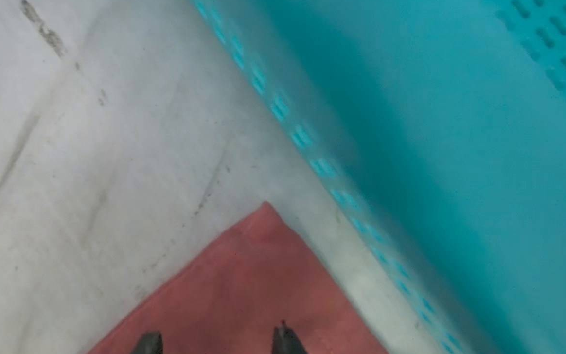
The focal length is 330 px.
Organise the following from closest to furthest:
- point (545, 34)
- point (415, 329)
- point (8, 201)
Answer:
point (8, 201) → point (415, 329) → point (545, 34)

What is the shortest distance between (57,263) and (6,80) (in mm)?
68

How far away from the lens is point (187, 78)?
12.3cm

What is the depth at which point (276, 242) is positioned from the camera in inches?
4.91

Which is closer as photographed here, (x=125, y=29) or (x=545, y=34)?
(x=125, y=29)

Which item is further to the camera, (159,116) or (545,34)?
(545,34)

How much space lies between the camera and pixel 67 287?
103 millimetres

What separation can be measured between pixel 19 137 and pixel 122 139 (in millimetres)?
38

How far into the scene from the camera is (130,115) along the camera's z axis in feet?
0.380

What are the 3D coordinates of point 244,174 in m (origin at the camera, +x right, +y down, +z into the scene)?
(-0.015, -0.001, 0.125)

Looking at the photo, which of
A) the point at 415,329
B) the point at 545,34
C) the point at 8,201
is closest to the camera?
the point at 8,201

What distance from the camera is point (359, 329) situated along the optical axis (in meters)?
0.129

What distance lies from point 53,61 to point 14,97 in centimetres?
2.0

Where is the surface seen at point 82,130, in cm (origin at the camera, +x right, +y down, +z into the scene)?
(-7.6, -1.7, 11.0)

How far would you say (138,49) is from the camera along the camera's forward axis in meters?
0.119

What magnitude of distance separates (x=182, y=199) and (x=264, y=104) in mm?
46

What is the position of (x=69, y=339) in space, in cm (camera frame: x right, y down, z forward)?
(-7.3, 5.2, 10.2)

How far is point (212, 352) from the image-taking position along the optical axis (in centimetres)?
11.4

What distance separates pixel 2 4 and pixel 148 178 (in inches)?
3.48

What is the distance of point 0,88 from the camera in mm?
104

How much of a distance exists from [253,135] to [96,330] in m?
0.087

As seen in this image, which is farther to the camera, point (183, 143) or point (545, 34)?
point (545, 34)

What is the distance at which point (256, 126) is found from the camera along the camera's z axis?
12.8cm
